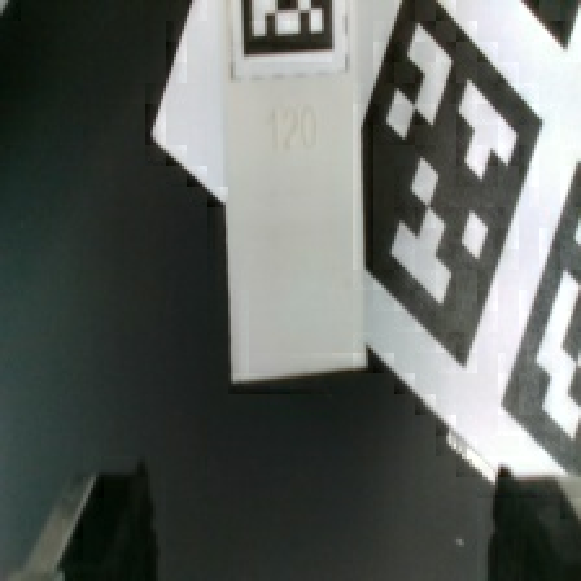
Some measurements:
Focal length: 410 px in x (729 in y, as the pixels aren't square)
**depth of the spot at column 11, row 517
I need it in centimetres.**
11.8

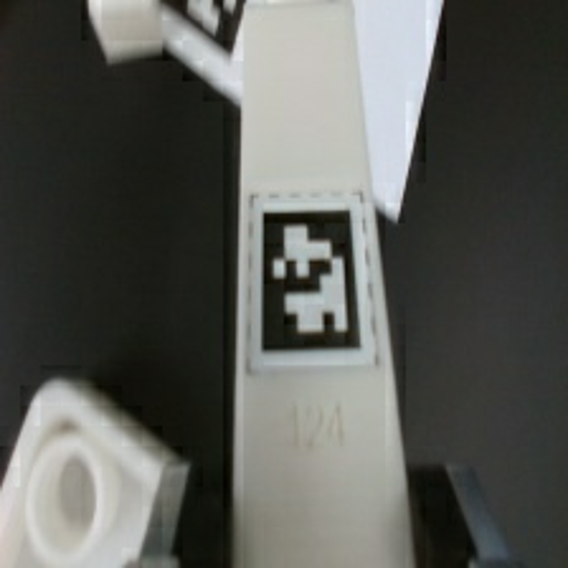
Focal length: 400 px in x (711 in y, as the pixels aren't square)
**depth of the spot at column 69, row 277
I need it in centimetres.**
21.2

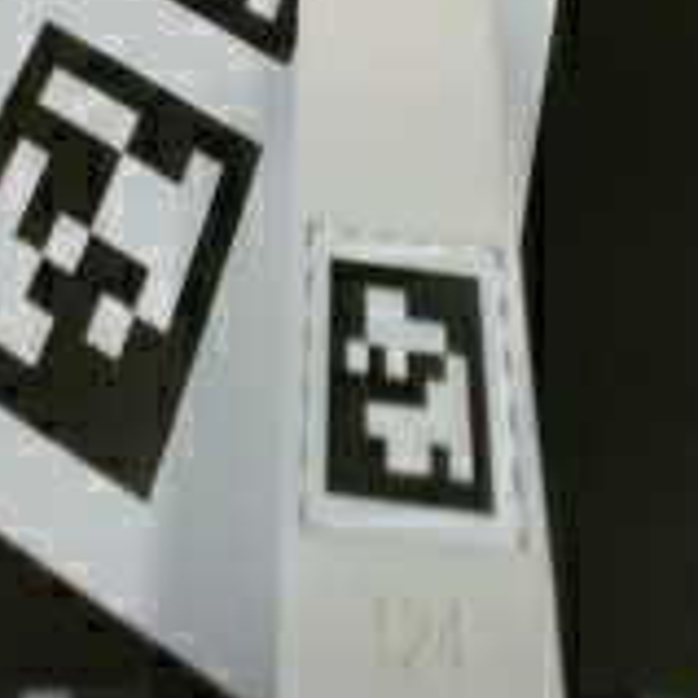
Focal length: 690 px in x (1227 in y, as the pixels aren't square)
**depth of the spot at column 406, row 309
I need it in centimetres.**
8.9

